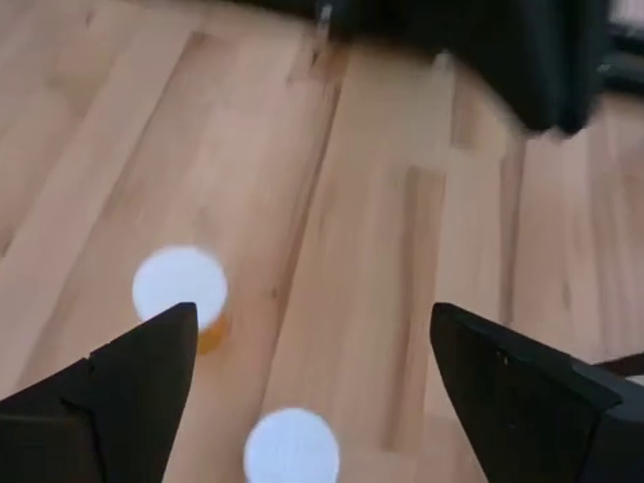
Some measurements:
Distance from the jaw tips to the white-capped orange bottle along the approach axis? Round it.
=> about 9 cm
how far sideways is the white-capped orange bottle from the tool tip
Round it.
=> 6 cm to the left
